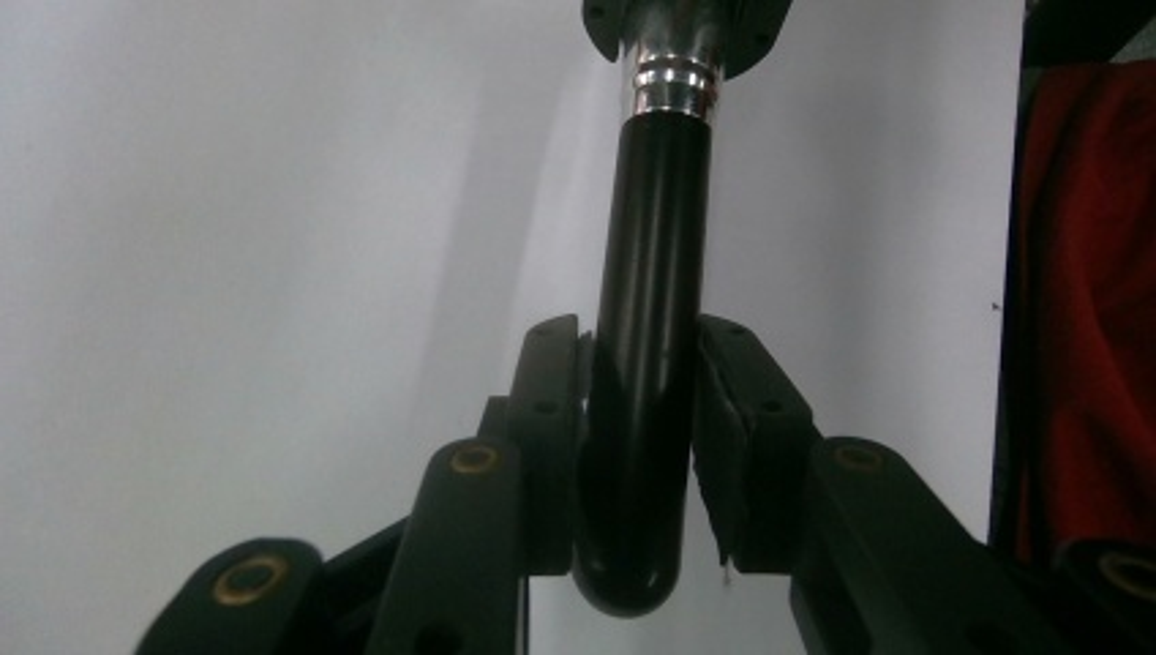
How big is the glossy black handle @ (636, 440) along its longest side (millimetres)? 78 millimetres
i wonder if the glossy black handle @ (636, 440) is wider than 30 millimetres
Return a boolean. false
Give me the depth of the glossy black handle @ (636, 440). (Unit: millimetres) 90 millimetres
